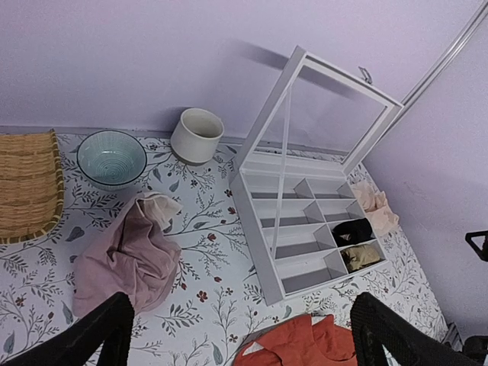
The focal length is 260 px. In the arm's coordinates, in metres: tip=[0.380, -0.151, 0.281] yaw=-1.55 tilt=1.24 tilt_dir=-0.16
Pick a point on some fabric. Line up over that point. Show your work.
Fabric: at (131, 259)
Going straight down, the gripper lands at: (148, 348)
Error right in the image ≈ -0.045 m
Error up in the image ≈ 0.106 m
Image right, in the arm's axes = (cos(yaw), sin(yaw)) = (cos(-1.55), sin(-1.55)) = (0.021, -1.000)
Image up, in the arm's axes = (-sin(yaw), cos(yaw)) = (1.000, 0.021)
Move = error right × image right + error up × image up = -0.045 × (0.021, -1.000) + 0.106 × (1.000, 0.021) = (0.105, 0.047) m
Goal = tip + move = (0.380, -0.151) + (0.105, 0.047) = (0.485, -0.104) m
Distance to move = √(0.105² + 0.047²) = 0.115 m
Already lined up (within 0.02 m)? 0.115 ≥ 0.02, so no
